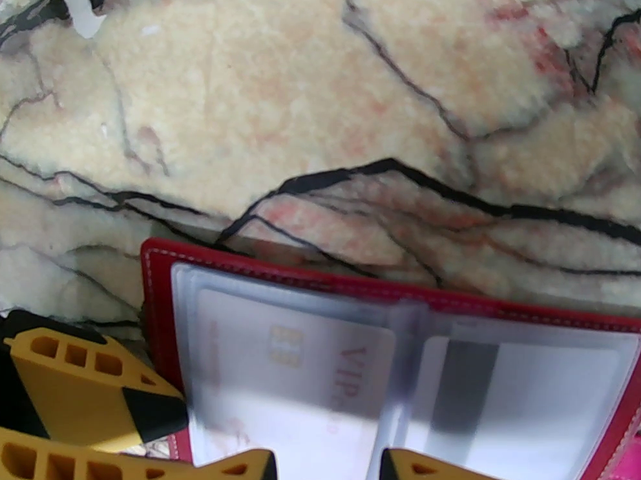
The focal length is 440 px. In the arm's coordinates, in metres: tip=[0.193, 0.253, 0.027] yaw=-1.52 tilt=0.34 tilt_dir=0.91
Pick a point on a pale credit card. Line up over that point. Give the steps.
Pale credit card: pixel (321, 361)
Spot straight below the gripper: (359, 389)
Error right in the image ≈ -0.010 m
Error up in the image ≈ 0.007 m
Image right, in the arm's axes = (cos(yaw), sin(yaw)) = (cos(-1.52), sin(-1.52)) = (0.051, -0.999)
Image up, in the arm's axes = (-sin(yaw), cos(yaw)) = (0.999, 0.051)
Move = error right × image right + error up × image up = -0.010 × (0.051, -0.999) + 0.007 × (0.999, 0.051) = (0.006, 0.010) m
Target = tip + move = (0.193, 0.253) + (0.006, 0.010) = (0.199, 0.263) m
Length of the move = √(0.006² + 0.010²) = 0.012 m
Lined up before moving (within 0.02 m)? 0.012 < 0.02, so yes
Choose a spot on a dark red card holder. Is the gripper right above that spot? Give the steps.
Dark red card holder: pixel (159, 297)
Spot straight below the gripper: (359, 389)
Error right in the image ≈ -0.061 m
Error up in the image ≈ 0.017 m
Image right, in the arm's axes = (cos(yaw), sin(yaw)) = (cos(-1.52), sin(-1.52)) = (0.051, -0.999)
Image up, in the arm's axes = (-sin(yaw), cos(yaw)) = (0.999, 0.051)
Move = error right × image right + error up × image up = -0.061 × (0.051, -0.999) + 0.017 × (0.999, 0.051) = (0.014, 0.062) m
Target = tip + move = (0.193, 0.253) + (0.014, 0.062) = (0.207, 0.315) m
Length of the move = √(0.014² + 0.062²) = 0.064 m
Lined up (within 0.02 m)? 0.064 ≥ 0.02, so no
